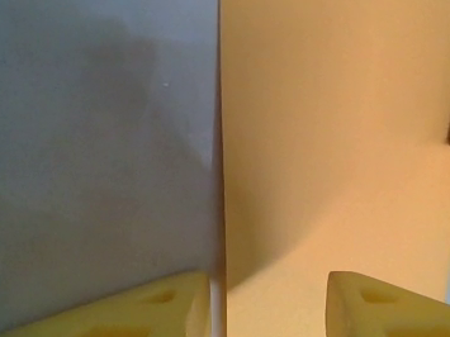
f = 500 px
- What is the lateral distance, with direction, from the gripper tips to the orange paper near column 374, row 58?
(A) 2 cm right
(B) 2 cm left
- (A) 2 cm right
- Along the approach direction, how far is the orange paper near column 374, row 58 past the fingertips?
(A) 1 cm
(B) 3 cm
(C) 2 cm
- (B) 3 cm
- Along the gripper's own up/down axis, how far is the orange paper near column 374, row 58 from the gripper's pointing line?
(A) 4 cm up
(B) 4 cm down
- (A) 4 cm up
